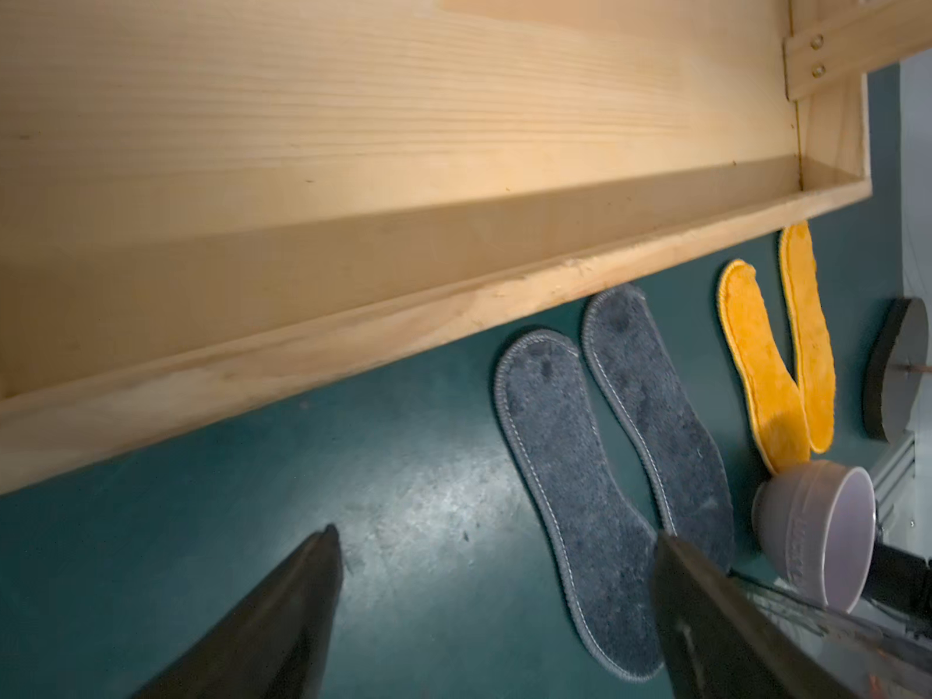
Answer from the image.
Question: In gripper-forward terms, how far away is the insole at pixel column 622, row 343 from the tips?
Answer: 0.159 metres

Question: The insole at pixel column 622, row 343, left of the hand or right of it?
Answer: right

